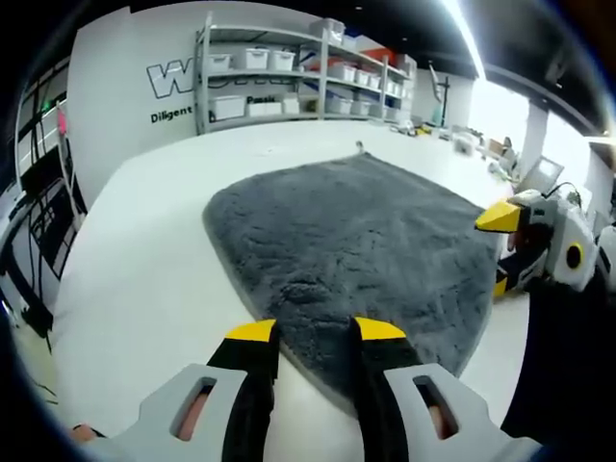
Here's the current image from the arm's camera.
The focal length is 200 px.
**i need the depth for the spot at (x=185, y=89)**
1.65 m.

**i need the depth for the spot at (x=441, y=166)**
0.53 m.

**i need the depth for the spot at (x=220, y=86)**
1.92 m.

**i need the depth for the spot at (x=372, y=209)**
0.24 m.

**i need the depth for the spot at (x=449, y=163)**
0.60 m.

